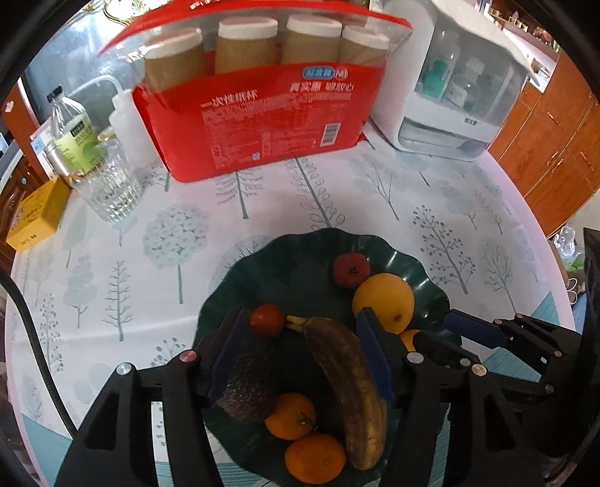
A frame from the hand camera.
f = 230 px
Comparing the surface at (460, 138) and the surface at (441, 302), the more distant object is the surface at (460, 138).
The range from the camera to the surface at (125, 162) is 21.9 cm.
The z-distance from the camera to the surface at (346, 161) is 30.9 cm.
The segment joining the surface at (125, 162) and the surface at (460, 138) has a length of 52.3 cm.
